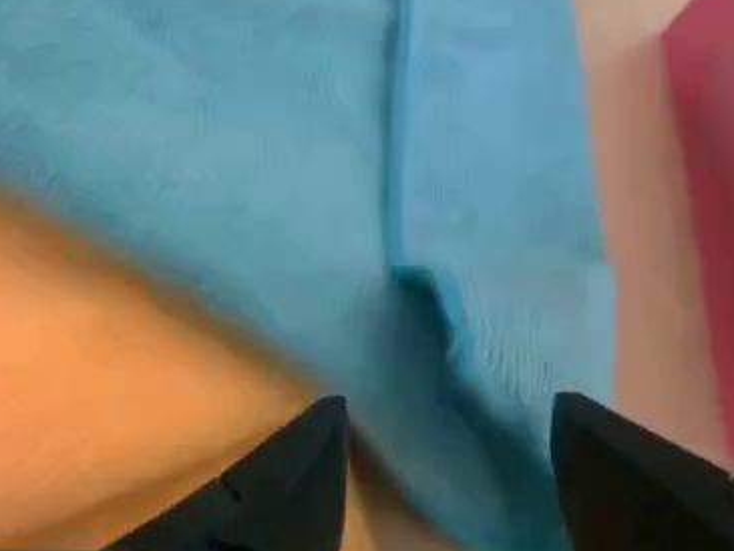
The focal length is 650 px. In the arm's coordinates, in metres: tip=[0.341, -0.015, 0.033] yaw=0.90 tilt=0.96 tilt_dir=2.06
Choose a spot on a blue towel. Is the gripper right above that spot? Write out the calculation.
Blue towel: pixel (286, 111)
Spot straight below the gripper: (363, 461)
Error right in the picture ≈ -0.021 m
Error up in the picture ≈ 0.091 m
Picture right, in the arm's axes = (cos(yaw), sin(yaw)) = (cos(0.90), sin(0.90)) = (0.622, 0.783)
Picture up, in the arm's axes = (-sin(yaw), cos(yaw)) = (-0.783, 0.622)
Move = error right * picture right + error up * picture up = -0.021 * (0.622, 0.783) + 0.091 * (-0.783, 0.622) = (-0.084, 0.040) m
Target = tip + move = (0.341, -0.015) + (-0.084, 0.040) = (0.257, 0.025) m
Distance to move = sqrt((-0.084)^2 + 0.040^2) = 0.093 m
Lined up (within 0.02 m)? 0.093 >= 0.02, so no
